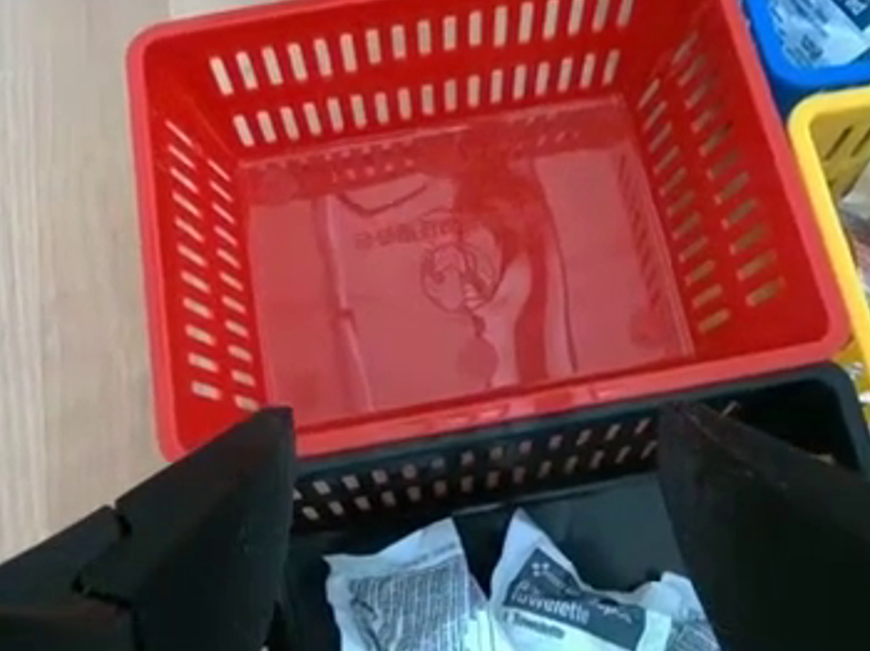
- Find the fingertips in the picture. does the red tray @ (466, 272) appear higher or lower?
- In the picture, the red tray @ (466, 272) appears higher than the fingertips.
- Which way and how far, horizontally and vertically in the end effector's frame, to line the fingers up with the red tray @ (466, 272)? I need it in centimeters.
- Shift 1.0 cm to the right and 2.0 cm down.
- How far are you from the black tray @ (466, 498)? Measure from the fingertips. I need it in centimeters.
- The black tray @ (466, 498) is 11.3 cm away.
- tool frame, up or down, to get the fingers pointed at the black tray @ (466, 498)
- Move down.
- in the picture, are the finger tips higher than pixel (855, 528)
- Yes.
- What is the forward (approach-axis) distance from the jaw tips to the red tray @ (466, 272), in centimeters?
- About 13.0 cm along the axis.
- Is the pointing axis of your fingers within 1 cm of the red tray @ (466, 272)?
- no
